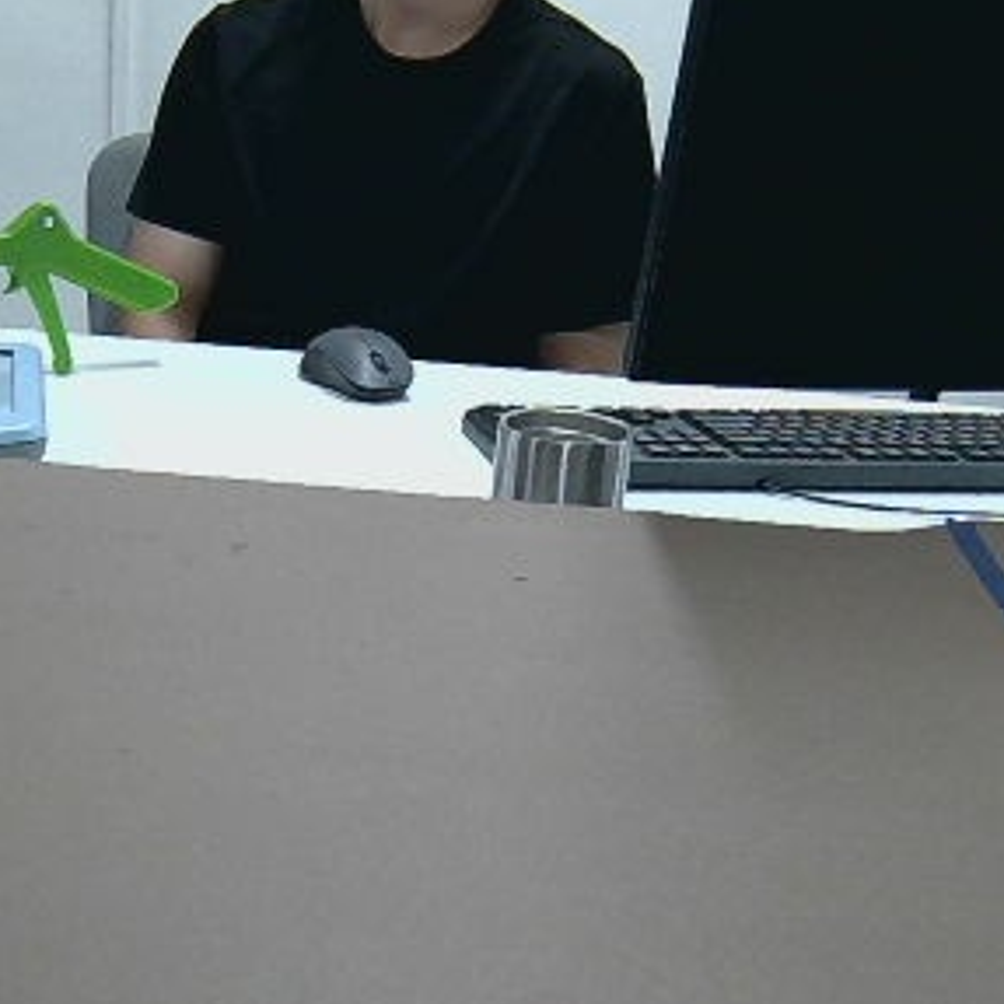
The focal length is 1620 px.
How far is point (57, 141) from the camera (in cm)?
243.9
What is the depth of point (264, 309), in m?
1.508
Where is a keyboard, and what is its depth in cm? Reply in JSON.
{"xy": [792, 449], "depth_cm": 107.9}
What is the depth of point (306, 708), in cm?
45.9
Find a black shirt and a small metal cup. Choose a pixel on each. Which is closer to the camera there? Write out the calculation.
Black shirt: at (449, 204), depth ~ 144.3 cm
Small metal cup: at (557, 456), depth ~ 67.2 cm
Compare the depths: 67.2 < 144.3
Closer to the camera: small metal cup
